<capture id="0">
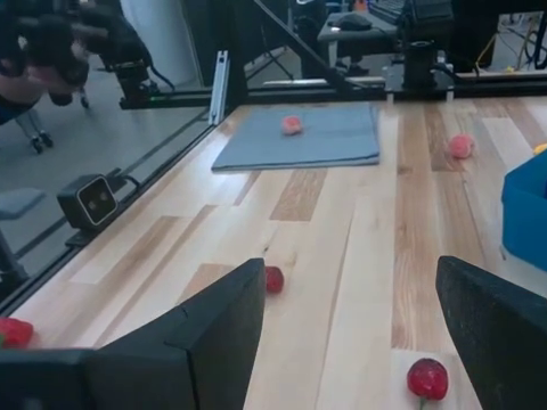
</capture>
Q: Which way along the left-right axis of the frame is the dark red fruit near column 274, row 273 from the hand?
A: left
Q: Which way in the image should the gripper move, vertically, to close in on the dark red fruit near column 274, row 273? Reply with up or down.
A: down
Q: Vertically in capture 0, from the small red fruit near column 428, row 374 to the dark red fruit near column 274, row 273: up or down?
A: up
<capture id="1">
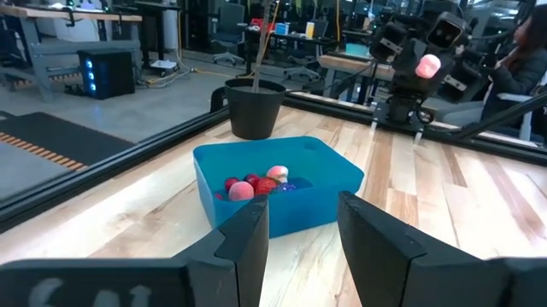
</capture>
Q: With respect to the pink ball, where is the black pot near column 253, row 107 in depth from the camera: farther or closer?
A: farther
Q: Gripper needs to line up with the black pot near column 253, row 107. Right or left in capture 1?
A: left
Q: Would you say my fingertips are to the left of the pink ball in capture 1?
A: No.
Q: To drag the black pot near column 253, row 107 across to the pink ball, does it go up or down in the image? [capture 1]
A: down
